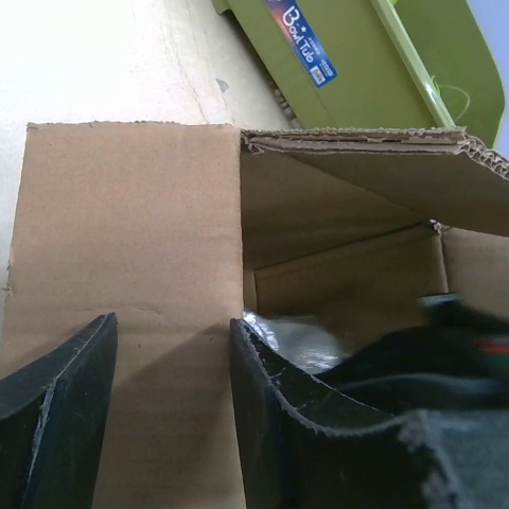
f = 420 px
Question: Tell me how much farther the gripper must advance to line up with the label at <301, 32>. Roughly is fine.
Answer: 385 millimetres

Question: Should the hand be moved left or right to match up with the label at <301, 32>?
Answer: Right

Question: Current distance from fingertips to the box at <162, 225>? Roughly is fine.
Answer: 39 millimetres

